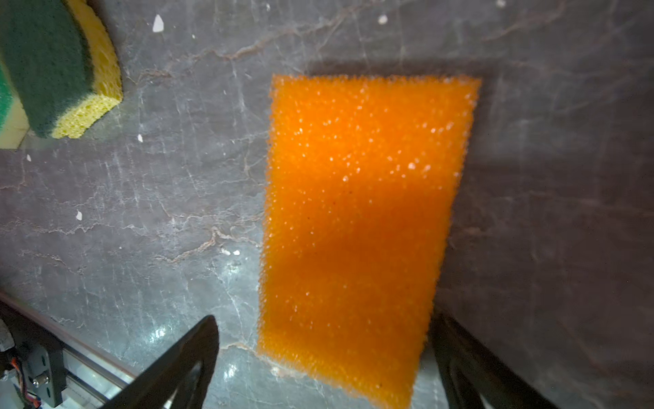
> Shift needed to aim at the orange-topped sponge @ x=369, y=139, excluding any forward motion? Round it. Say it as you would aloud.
two centimetres to the right, seven centimetres up
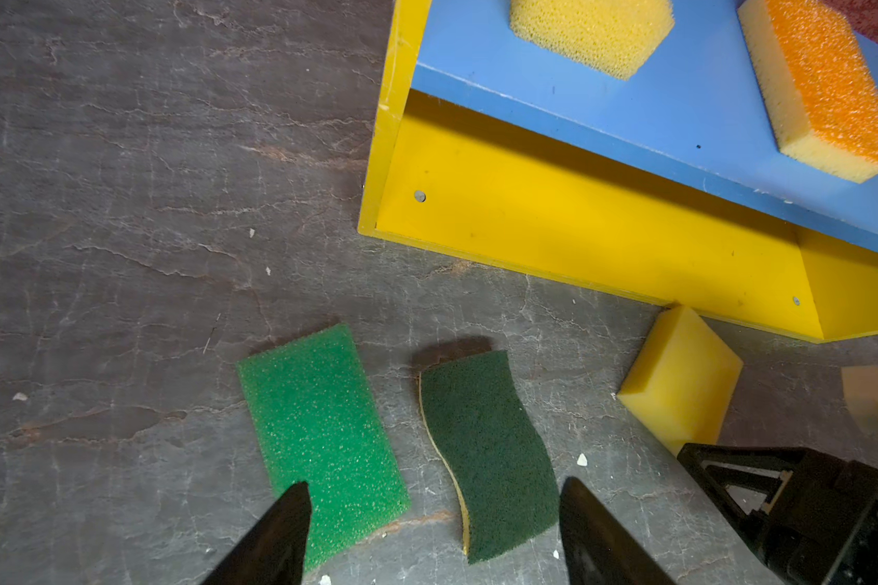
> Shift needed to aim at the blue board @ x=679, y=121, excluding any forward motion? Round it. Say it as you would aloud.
thirteen centimetres to the right, eight centimetres up
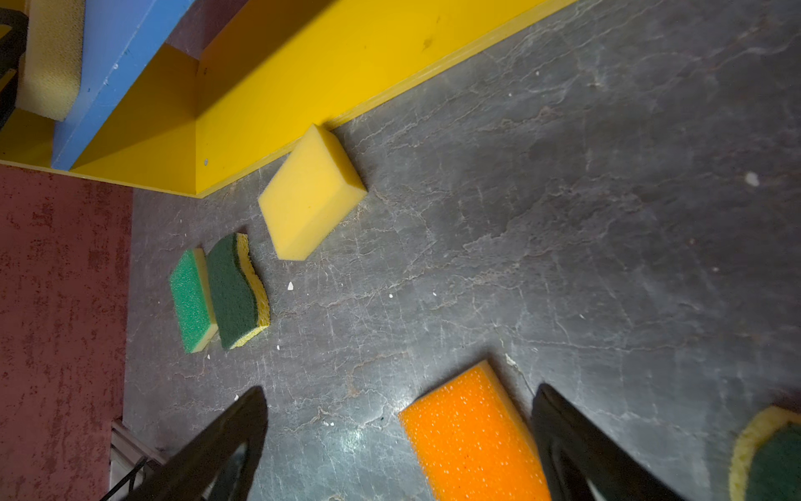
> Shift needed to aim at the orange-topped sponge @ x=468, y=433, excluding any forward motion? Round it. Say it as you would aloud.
four centimetres to the right, eight centimetres down
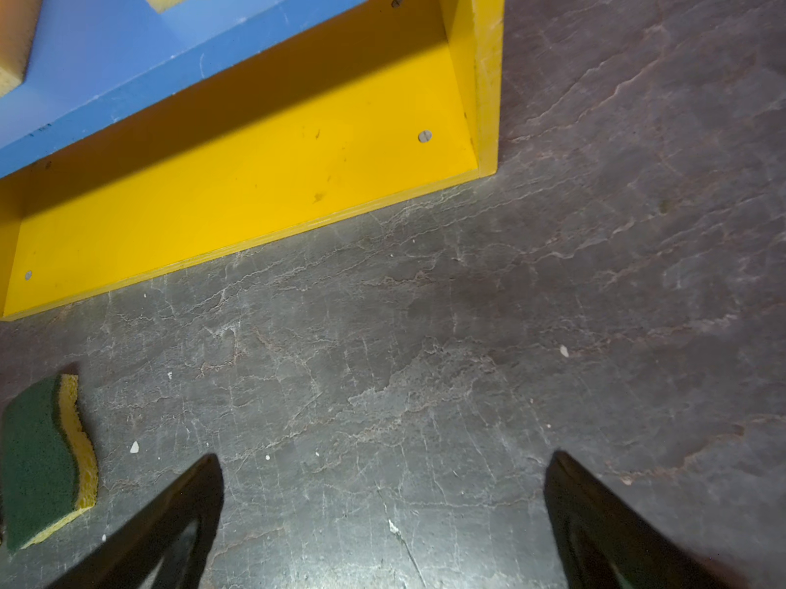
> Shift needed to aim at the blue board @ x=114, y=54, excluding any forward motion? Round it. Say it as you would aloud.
eleven centimetres to the left, eleven centimetres up
